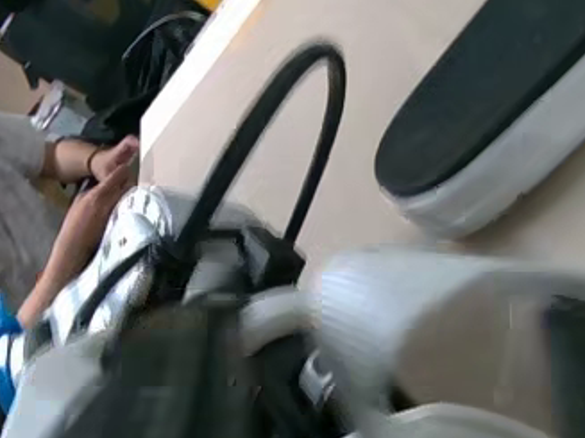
Q: Range to the surface at column 560, row 199 in centimeters?
A: 22.6
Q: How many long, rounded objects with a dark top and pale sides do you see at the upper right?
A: One
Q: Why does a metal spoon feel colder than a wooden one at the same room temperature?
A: Metal conducts heat away from your skin faster than wood does.
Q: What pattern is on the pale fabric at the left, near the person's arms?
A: Stripes
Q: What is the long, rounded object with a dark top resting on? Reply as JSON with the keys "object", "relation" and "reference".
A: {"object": "long rounded object with a dark top", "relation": "on", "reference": "beige tabletop"}
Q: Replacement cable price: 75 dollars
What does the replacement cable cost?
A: 75 dollars
